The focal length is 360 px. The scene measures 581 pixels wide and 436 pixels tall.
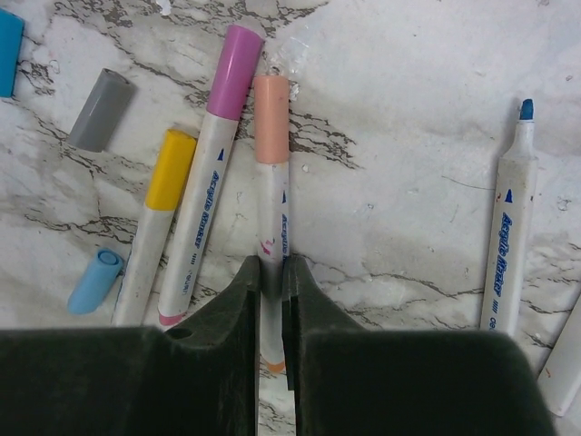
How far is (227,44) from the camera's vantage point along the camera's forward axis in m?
0.12

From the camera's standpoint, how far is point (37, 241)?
0.524ft

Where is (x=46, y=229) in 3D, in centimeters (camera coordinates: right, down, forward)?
(-10.9, 0.4, 15.8)

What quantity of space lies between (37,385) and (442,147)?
0.14 meters

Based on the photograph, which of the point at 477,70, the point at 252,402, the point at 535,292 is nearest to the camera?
the point at 252,402

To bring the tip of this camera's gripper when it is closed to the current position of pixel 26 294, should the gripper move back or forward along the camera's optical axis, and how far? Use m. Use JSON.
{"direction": "forward", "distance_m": 0.020}

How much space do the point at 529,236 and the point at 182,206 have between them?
0.454 feet

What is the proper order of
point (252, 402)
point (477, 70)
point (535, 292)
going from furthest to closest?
point (535, 292) → point (477, 70) → point (252, 402)

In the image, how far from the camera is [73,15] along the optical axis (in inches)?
5.14

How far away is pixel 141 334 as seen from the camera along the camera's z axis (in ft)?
0.12

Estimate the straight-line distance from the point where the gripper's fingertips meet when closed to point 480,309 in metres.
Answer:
0.09

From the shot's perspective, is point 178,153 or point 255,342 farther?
point 178,153

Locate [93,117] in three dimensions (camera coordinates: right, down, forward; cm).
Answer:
(-7.4, -3.8, 13.2)

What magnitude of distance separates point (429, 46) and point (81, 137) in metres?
0.13

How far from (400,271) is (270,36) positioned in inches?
4.09

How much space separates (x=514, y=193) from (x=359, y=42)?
0.08 meters

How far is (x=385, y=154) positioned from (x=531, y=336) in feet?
0.34

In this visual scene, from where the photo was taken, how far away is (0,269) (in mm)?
166

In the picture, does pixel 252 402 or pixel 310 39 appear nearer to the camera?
pixel 252 402

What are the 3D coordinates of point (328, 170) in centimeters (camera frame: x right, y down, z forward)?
(1.4, -1.9, 13.9)

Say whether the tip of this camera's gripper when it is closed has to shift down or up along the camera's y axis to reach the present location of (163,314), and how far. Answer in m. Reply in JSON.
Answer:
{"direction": "down", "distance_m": 0.022}

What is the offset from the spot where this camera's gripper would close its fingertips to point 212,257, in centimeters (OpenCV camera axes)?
(-2.7, -0.2, 0.5)

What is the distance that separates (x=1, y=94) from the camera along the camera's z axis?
0.14 meters

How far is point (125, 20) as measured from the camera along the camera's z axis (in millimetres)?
129

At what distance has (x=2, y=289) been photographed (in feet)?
0.56

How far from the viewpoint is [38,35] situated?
0.438 feet

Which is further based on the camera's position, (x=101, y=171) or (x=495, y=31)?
(x=101, y=171)
